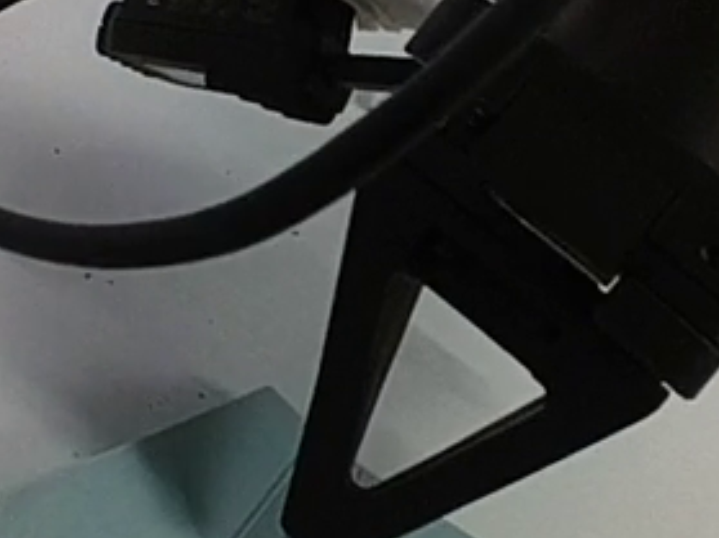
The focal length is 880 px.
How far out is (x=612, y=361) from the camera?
0.138m

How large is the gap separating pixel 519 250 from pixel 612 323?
0.085 feet

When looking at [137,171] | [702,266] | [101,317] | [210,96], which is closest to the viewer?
[702,266]

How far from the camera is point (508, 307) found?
0.481 ft

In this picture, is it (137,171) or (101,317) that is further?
(137,171)

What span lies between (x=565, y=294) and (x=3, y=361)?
14.6cm

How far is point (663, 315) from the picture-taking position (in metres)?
0.117

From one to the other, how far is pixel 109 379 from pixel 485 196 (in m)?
0.121

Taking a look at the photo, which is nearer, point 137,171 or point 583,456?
point 583,456

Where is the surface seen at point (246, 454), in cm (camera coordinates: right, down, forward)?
(-2.9, 4.7, 21.6)

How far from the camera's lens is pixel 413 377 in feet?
0.825

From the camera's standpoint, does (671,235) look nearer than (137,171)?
Yes

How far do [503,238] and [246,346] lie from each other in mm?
115

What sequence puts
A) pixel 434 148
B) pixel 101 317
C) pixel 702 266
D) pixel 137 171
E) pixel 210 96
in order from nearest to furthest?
1. pixel 702 266
2. pixel 434 148
3. pixel 101 317
4. pixel 137 171
5. pixel 210 96

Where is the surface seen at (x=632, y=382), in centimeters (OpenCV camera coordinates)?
(4.5, 1.8, 13.7)

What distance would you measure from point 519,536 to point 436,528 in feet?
0.080

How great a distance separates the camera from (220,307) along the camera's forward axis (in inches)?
9.68

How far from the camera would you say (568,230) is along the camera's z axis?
0.397ft

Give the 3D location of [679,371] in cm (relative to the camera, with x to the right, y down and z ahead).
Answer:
(4.5, 1.4, 11.7)

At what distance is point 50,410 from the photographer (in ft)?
0.680

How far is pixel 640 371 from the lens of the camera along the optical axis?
137 mm

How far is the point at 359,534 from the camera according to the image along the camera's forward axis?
168mm

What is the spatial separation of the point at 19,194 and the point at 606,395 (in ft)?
0.612
